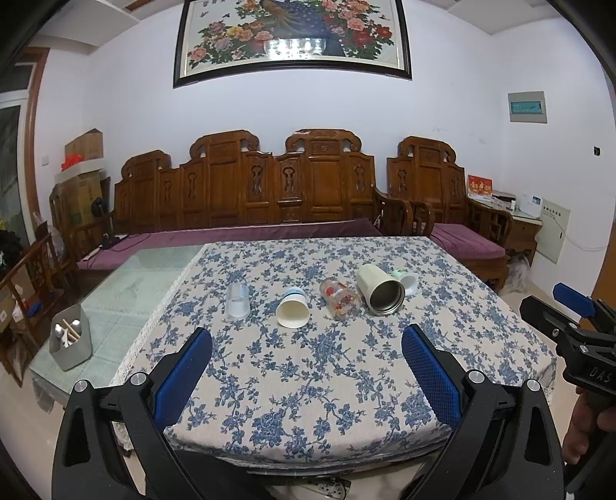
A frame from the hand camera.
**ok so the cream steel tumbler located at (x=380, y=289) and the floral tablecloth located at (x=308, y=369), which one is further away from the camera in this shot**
the cream steel tumbler

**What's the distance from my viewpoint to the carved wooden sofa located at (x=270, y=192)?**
154 cm

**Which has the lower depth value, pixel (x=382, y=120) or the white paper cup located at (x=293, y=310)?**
the white paper cup located at (x=293, y=310)

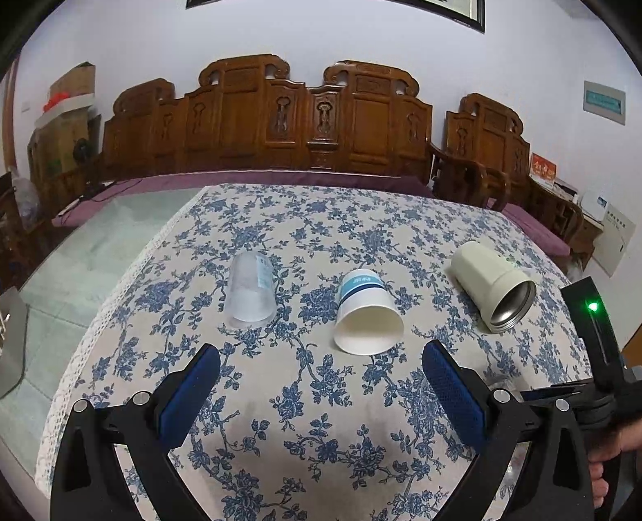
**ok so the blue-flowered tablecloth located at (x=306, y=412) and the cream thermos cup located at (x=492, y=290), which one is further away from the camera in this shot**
the cream thermos cup

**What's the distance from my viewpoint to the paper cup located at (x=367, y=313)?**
23 cm

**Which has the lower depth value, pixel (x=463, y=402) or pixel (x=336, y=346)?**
pixel (x=463, y=402)

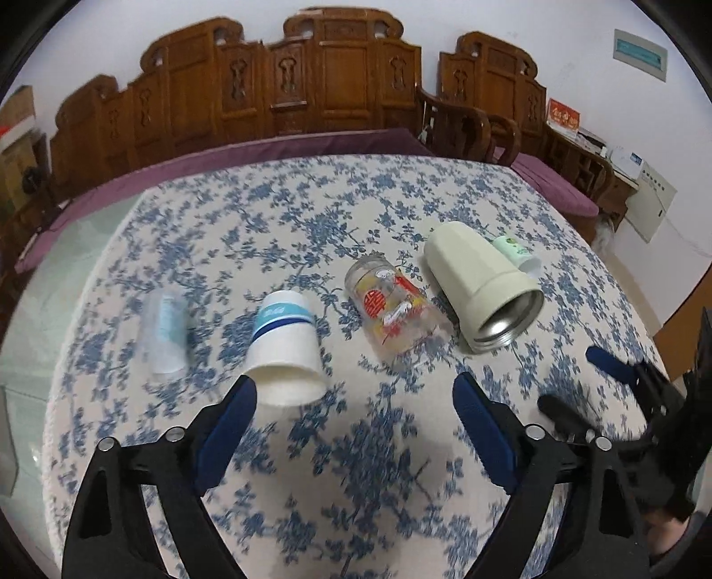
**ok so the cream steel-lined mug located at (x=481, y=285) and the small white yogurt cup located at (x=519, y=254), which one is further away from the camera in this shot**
the small white yogurt cup

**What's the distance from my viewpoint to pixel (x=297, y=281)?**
31 cm

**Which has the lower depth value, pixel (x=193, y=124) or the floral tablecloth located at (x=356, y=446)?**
the floral tablecloth located at (x=356, y=446)

